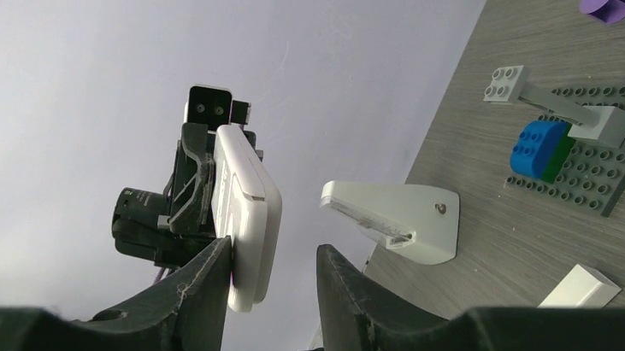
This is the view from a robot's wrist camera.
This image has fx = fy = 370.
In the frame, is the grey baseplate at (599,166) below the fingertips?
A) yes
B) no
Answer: B)
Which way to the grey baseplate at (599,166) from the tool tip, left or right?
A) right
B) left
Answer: A)
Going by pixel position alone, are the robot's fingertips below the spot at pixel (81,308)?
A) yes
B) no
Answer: B)
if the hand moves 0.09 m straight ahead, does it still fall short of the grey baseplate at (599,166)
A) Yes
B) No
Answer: A)
